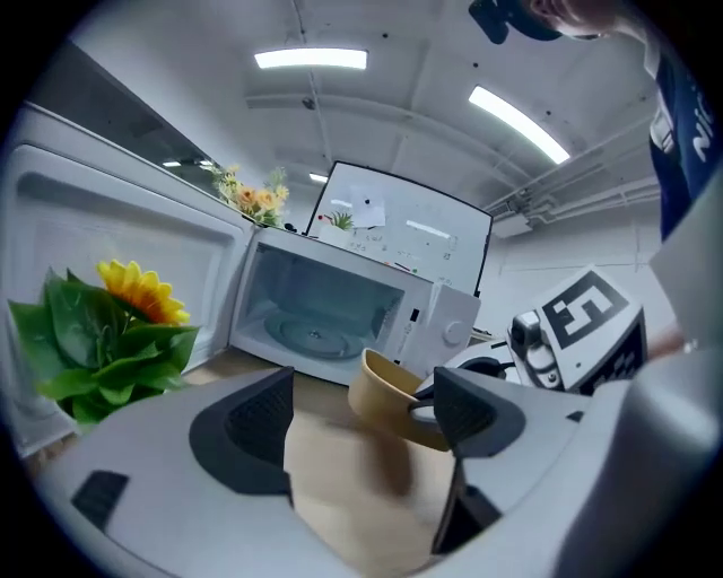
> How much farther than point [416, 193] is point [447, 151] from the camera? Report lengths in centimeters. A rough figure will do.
120 cm
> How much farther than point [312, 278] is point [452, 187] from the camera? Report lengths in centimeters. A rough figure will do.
256 cm
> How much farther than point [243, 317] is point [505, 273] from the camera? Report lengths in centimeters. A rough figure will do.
275 cm
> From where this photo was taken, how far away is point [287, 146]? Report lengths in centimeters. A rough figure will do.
298 cm
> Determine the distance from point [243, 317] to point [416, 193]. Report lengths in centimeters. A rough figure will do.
118 cm
